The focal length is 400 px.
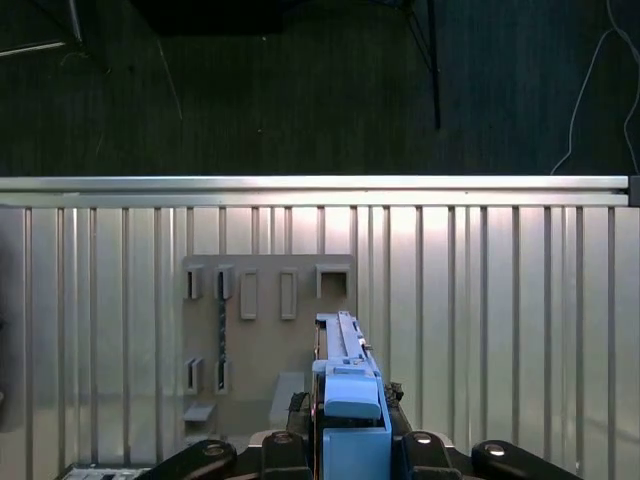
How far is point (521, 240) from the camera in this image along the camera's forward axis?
1.573 feet

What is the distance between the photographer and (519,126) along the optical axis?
1.296m

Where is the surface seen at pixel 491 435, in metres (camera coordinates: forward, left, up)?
(0.482, -0.211, -0.235)

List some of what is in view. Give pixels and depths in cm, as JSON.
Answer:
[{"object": "disk", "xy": [344, 386], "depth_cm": 12.9}]

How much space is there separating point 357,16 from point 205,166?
0.701 meters

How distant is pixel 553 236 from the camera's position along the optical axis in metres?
0.479

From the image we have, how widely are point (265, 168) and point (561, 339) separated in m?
1.011

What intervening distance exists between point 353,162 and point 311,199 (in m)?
0.851

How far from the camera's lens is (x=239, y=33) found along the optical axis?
4.247 feet

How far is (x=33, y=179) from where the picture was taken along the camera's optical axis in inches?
18.68

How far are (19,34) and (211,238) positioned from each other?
133.4 centimetres

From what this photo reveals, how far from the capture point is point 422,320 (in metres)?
0.479

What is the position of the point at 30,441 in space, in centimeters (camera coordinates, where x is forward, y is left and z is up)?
(47.7, 35.3, -24.0)

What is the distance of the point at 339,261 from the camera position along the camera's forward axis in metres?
0.470

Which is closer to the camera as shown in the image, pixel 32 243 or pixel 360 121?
pixel 32 243

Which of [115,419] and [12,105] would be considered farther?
[12,105]

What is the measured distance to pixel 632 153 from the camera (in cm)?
130.3

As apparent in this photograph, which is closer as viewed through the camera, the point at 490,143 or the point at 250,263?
the point at 250,263
